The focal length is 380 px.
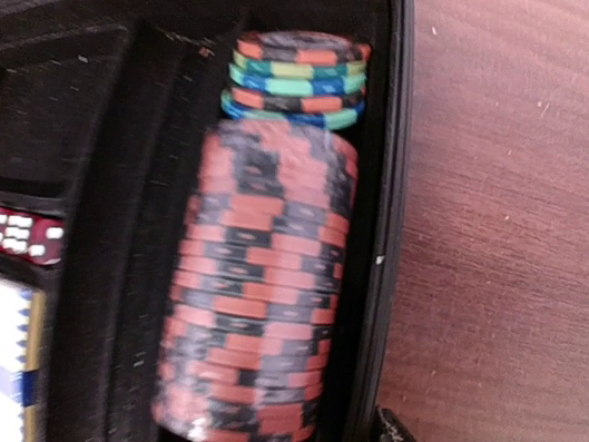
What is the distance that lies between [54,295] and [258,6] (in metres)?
0.11

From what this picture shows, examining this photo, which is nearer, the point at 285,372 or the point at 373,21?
the point at 285,372

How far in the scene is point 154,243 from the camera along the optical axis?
116mm

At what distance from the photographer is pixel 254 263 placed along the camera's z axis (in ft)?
0.24

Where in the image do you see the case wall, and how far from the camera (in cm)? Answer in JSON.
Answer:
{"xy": [381, 241], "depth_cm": 8.2}

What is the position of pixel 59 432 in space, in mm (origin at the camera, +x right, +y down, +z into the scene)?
(-76, 68, 93)

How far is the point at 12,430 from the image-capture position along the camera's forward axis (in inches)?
3.42

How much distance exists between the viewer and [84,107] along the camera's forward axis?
0.437 feet

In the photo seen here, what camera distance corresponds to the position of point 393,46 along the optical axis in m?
0.09

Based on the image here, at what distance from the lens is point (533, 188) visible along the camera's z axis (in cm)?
11.1

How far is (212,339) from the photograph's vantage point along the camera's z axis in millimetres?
70

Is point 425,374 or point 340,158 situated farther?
point 425,374

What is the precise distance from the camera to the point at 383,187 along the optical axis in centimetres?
8.5

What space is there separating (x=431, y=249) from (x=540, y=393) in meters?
0.06

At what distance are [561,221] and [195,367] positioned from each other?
0.12 metres

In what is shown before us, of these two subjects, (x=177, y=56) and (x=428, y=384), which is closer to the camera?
(x=428, y=384)

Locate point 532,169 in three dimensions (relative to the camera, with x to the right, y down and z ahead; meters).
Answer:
(0.083, -0.018, 0.113)

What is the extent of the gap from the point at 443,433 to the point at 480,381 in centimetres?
2.0
